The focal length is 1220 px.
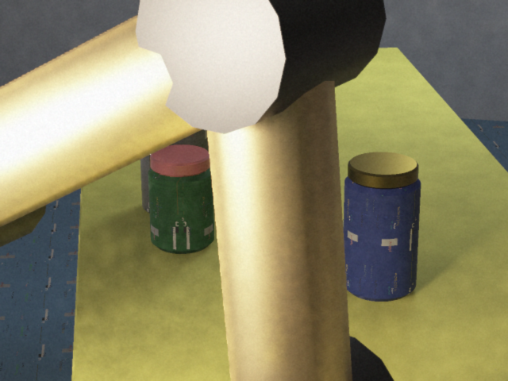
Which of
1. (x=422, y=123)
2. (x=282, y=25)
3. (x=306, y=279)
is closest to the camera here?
(x=282, y=25)

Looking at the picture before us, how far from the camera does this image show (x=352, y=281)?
3.974 ft

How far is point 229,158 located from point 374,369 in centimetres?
19.1

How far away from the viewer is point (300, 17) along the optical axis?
0.67 m

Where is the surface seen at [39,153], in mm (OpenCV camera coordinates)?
(-129, -22, 736)

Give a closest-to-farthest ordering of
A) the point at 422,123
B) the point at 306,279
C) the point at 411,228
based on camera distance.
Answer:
the point at 306,279 → the point at 411,228 → the point at 422,123

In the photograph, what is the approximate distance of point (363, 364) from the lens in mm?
811

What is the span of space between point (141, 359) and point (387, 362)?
0.727 ft

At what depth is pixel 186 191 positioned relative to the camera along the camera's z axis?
50.77 inches

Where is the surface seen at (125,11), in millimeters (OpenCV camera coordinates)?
(-422, -589, 4022)

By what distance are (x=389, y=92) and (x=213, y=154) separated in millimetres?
1179

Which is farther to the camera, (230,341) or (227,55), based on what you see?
(230,341)

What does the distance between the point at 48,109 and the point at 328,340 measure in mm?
222

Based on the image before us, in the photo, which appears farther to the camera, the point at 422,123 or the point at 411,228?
the point at 422,123

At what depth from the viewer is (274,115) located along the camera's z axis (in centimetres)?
70.2

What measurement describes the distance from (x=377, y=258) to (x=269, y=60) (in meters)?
0.56

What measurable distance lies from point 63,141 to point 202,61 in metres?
0.10

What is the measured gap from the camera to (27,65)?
417.3cm

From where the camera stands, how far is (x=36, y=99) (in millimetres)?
734

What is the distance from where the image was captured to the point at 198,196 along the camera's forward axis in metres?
1.30

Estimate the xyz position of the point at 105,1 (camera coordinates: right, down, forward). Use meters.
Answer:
(-0.487, -0.623, 4.025)

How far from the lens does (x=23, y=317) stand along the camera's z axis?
261.9cm

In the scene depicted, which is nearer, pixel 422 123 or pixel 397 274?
pixel 397 274
